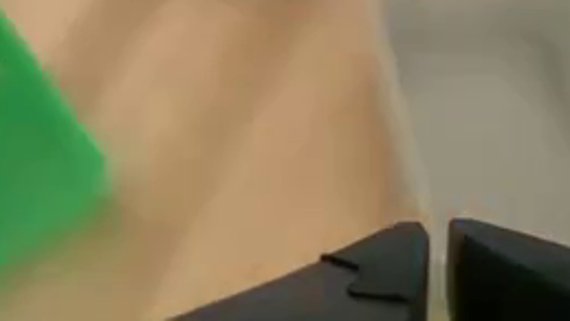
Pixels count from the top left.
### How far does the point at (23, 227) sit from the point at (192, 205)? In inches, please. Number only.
3.8

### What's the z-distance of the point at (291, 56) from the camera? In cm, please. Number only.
50.5

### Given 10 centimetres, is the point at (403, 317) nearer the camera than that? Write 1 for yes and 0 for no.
1

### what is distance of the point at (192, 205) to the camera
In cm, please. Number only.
45.1

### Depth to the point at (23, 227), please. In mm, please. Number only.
435

